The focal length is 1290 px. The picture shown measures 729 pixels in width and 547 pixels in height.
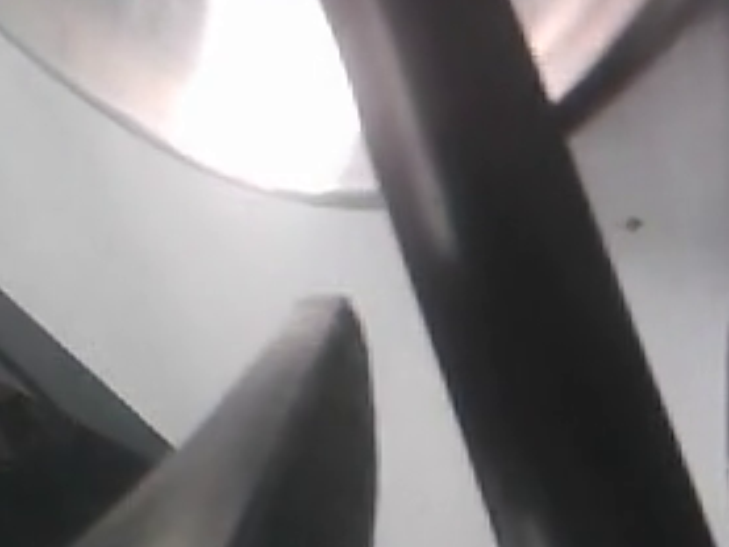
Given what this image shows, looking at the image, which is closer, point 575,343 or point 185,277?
point 575,343

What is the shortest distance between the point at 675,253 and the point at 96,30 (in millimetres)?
96

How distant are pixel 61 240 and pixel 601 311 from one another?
0.819ft

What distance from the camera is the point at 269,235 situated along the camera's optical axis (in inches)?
9.19

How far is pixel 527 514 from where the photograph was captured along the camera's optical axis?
4.18 inches

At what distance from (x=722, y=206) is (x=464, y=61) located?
0.048 metres

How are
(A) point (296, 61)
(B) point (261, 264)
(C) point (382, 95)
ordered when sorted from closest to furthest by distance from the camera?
(C) point (382, 95) → (A) point (296, 61) → (B) point (261, 264)

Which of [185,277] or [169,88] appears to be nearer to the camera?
[169,88]

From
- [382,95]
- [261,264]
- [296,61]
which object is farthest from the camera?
[261,264]

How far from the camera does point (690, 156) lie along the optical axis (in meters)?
0.135

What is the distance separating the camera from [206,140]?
0.176m

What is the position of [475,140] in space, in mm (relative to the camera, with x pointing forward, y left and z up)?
(100, -8, 10)

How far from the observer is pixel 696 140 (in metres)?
0.133

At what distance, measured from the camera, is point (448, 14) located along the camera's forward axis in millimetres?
98

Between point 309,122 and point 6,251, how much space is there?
237mm

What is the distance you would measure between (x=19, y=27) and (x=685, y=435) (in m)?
0.119

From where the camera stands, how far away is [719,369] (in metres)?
0.151

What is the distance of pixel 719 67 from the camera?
4.90 inches

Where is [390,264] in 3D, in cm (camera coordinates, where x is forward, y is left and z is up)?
(20.2, -0.4, 0.1)

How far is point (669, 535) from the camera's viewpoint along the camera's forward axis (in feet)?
0.344

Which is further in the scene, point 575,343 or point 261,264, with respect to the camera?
point 261,264

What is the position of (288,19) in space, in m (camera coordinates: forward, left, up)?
(0.164, 0.010, 0.032)

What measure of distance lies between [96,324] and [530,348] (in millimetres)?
260
